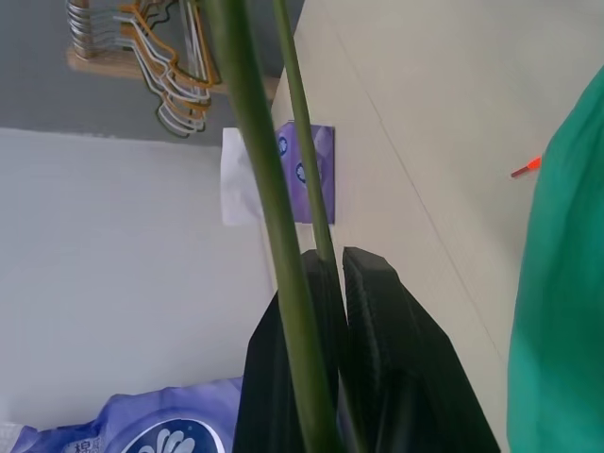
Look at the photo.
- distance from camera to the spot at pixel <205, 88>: 0.499 m.
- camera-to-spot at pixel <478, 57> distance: 0.237 m.
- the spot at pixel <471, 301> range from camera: 0.245 m.
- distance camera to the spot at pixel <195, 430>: 0.389 m.
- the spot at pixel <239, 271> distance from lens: 0.660 m.
